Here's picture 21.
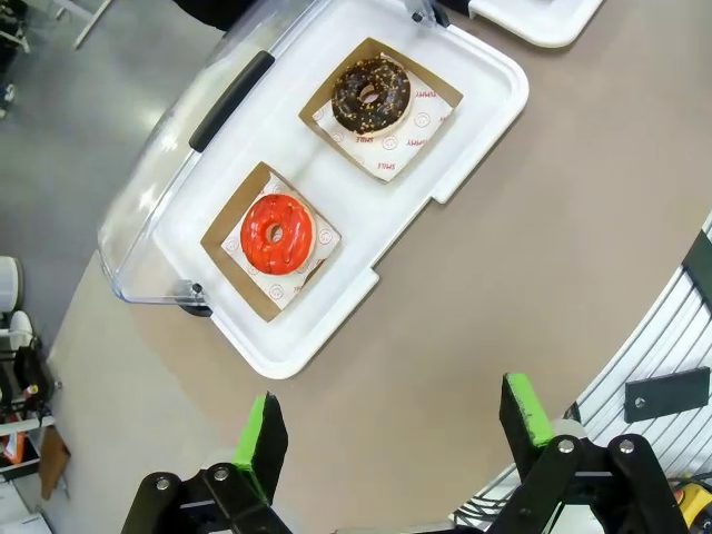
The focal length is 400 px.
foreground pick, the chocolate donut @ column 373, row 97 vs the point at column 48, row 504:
the chocolate donut @ column 373, row 97
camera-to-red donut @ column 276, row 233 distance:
45.2 centimetres
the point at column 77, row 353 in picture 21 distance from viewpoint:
179.4 centimetres
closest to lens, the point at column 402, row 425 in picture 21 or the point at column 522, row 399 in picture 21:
the point at column 522, row 399 in picture 21
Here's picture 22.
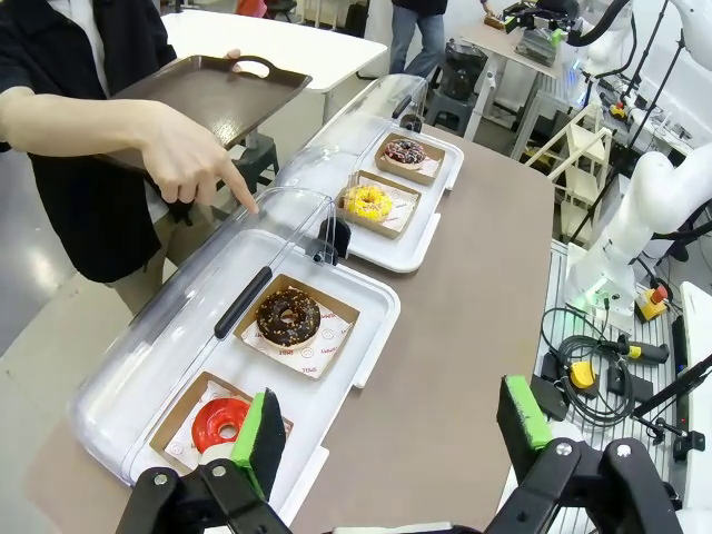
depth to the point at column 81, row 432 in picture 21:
178.4 centimetres
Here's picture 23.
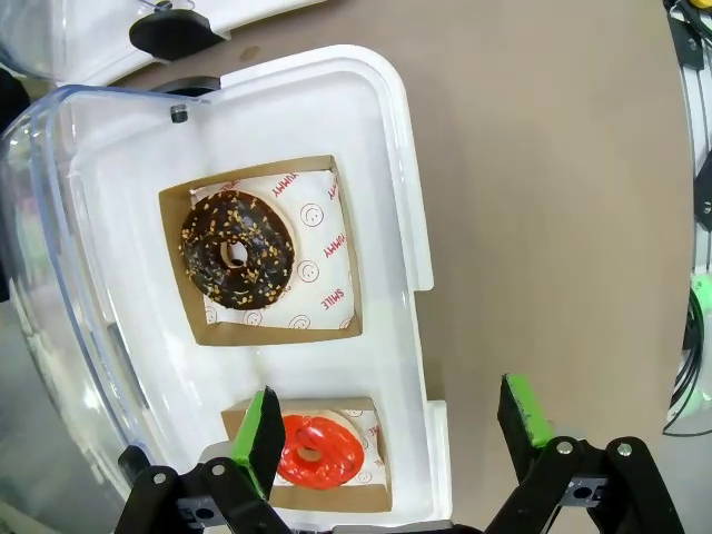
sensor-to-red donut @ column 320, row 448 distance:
32.6 centimetres
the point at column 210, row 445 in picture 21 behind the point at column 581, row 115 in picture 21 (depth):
111.2 centimetres
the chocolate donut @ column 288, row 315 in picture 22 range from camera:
57.9 centimetres
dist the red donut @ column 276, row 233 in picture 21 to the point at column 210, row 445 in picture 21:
137.8 centimetres
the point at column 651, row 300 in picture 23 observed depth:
28.8 centimetres
